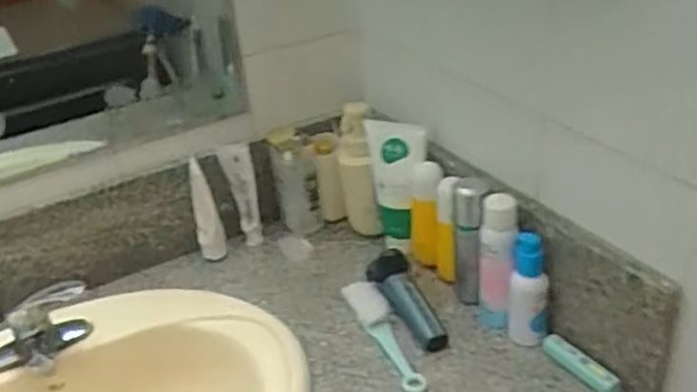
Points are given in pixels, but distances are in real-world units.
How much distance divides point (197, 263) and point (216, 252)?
0.105ft

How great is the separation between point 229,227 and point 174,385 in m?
0.299

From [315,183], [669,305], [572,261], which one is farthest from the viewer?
[315,183]

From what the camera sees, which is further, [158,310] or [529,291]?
[158,310]

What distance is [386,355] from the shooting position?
0.826 meters

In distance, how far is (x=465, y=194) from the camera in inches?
31.71

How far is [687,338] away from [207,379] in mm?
546

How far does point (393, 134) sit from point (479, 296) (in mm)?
236

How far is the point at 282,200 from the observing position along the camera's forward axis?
41.67 inches

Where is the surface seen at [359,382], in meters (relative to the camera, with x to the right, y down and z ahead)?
(0.012, 0.210, 0.789)

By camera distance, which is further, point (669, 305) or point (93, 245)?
point (93, 245)

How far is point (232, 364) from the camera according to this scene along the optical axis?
864 mm

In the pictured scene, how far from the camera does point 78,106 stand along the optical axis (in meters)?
1.663

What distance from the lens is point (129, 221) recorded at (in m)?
0.987

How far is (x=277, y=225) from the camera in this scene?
1.110 meters

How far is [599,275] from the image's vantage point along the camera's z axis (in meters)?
0.720

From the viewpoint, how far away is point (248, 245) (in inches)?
40.90

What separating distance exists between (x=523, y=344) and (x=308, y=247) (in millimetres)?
344

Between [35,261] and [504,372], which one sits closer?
[504,372]

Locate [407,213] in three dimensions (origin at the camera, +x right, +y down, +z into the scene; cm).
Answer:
(8.1, 2.4, 96.3)

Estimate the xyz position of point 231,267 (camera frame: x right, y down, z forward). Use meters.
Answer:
(-0.170, 0.105, 1.015)

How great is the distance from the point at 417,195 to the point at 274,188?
228mm

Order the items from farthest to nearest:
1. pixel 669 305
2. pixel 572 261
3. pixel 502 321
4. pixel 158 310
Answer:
pixel 158 310 > pixel 502 321 > pixel 572 261 > pixel 669 305
